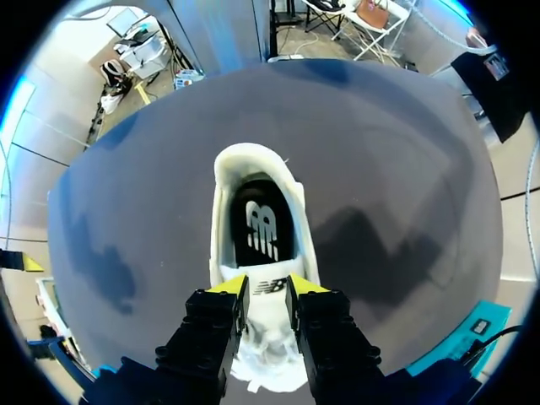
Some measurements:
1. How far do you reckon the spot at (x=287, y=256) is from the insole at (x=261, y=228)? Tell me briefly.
Just about 3.7 cm.
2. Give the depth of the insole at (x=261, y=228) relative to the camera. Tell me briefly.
Close to 17.3 cm.
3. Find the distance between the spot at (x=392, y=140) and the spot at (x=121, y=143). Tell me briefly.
It comes to 50.4 cm.
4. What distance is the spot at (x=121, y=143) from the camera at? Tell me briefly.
25.6 cm or so.
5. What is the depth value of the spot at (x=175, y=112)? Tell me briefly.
Around 25.2 cm.
